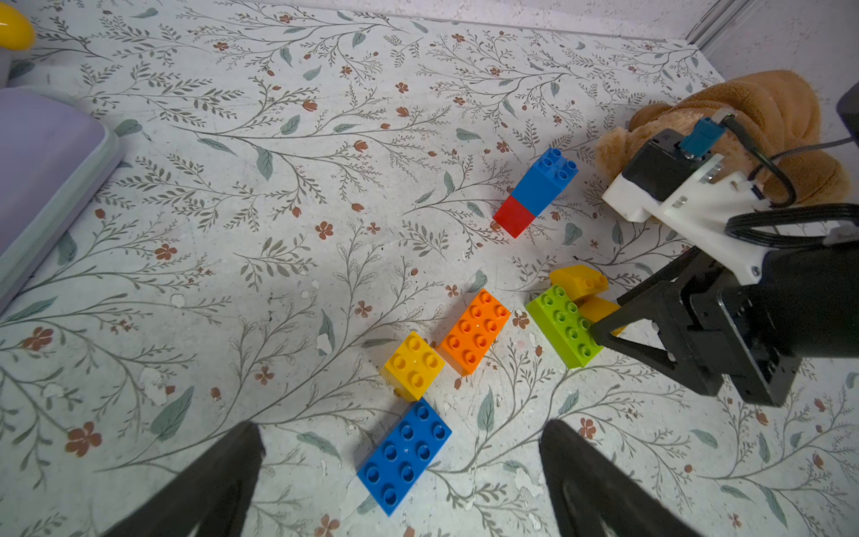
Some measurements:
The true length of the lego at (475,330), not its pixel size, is 6.4 centimetres.
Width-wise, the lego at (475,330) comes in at 3.2 centimetres.
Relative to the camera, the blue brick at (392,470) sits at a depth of 19.7 centimetres.
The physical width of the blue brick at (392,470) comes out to 3.1 centimetres.
